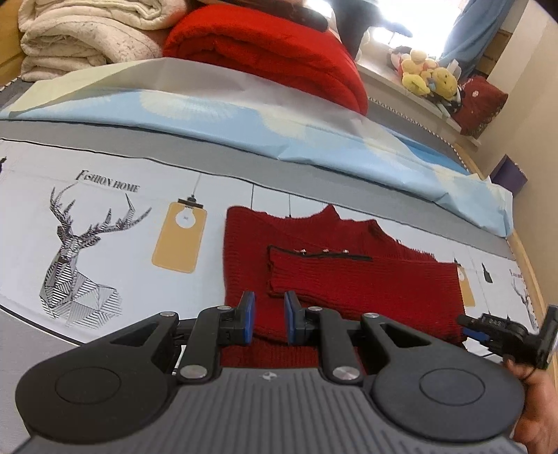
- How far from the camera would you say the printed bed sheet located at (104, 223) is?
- 32 centimetres
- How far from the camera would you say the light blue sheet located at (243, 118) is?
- 55 centimetres
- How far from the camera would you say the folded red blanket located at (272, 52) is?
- 50 centimetres
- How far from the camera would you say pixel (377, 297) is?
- 35 centimetres
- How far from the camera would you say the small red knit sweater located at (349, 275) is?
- 37 centimetres
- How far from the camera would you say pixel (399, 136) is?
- 83 centimetres
